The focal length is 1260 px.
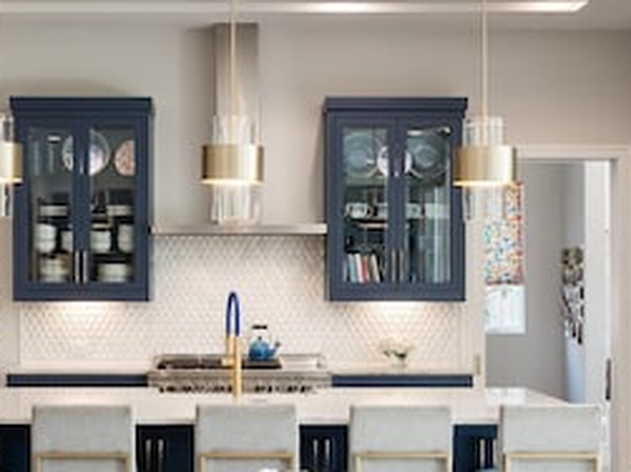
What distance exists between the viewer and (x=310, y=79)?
330 inches

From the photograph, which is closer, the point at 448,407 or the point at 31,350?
the point at 448,407

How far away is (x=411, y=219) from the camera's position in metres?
8.11

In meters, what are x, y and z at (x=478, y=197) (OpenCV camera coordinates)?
(0.67, -0.16, 5.30)

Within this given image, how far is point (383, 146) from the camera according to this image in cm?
812

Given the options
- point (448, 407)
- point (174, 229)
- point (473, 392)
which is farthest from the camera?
point (174, 229)

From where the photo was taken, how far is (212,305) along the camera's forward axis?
27.2 ft

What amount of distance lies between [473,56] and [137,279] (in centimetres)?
269

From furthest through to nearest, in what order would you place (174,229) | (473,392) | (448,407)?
(174,229)
(473,392)
(448,407)

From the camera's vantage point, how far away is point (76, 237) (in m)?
7.92

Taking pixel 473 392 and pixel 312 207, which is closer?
pixel 473 392

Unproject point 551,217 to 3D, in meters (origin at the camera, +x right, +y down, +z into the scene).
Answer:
(2.17, -0.17, 11.86)

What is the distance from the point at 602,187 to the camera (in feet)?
36.1

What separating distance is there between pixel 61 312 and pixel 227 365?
1.22 metres

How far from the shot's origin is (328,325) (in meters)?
8.33

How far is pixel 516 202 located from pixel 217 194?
15.2ft

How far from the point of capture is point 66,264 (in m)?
7.93

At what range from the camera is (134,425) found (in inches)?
195

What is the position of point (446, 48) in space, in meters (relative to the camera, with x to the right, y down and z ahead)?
(0.86, -1.24, 8.48)

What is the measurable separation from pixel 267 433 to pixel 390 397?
0.89m

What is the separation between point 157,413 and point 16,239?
3146 millimetres

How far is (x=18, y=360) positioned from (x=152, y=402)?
9.68 ft

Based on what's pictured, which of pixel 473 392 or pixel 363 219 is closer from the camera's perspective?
pixel 473 392
